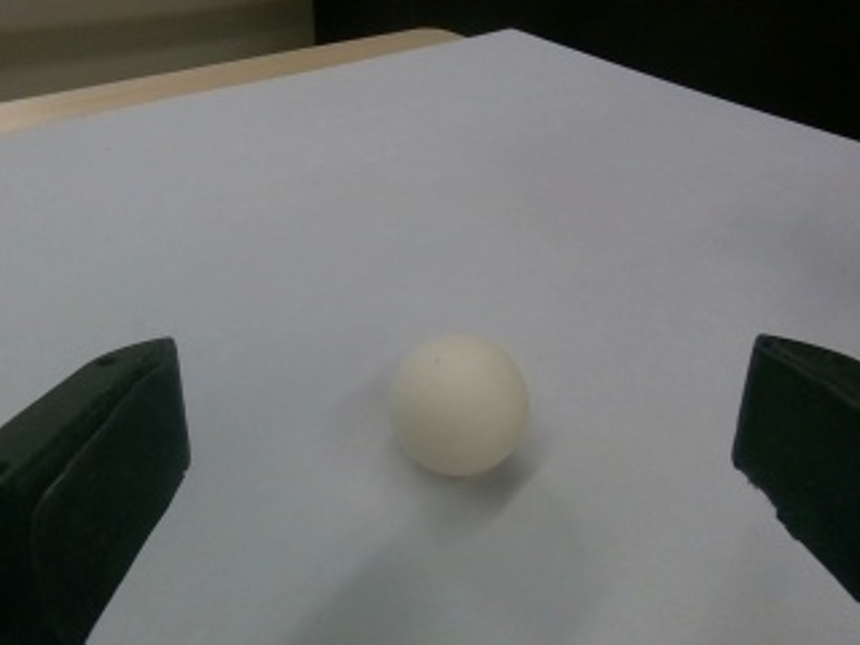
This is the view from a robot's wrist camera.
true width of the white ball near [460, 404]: 3.9cm
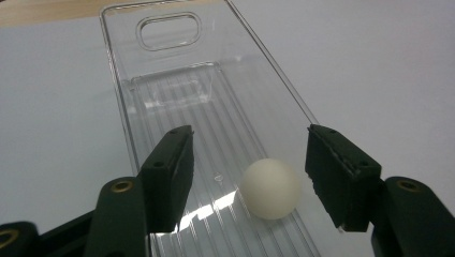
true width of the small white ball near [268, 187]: 3.8cm
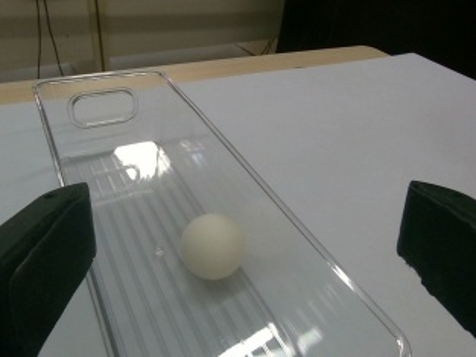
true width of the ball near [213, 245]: 3.8cm
